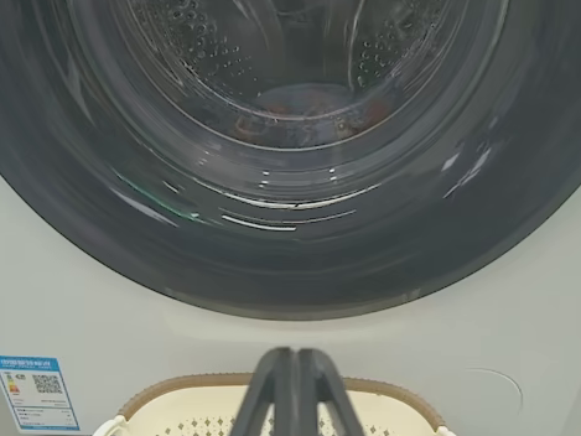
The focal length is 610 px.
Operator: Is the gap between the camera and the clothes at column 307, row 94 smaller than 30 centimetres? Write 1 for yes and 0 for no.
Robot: 0
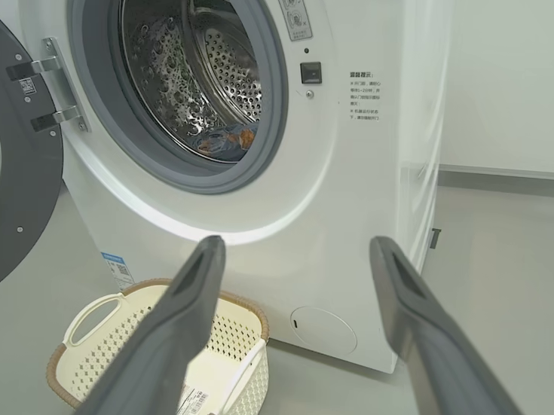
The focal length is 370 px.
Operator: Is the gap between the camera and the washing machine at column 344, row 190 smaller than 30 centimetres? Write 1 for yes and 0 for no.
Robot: 0
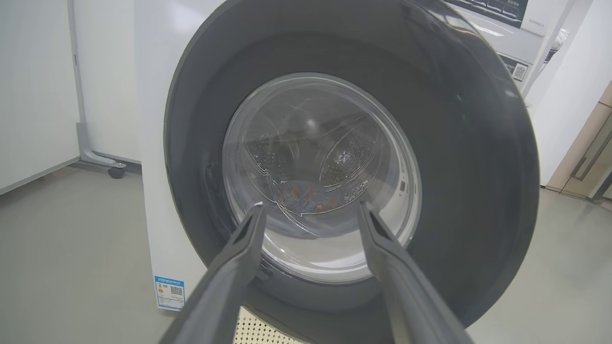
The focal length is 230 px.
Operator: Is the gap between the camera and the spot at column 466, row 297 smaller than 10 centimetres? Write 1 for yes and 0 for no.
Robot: 0
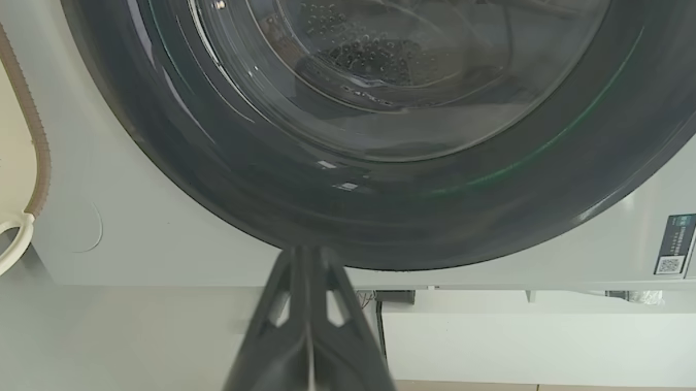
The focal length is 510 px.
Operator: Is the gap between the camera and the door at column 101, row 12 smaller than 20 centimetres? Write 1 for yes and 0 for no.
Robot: 0
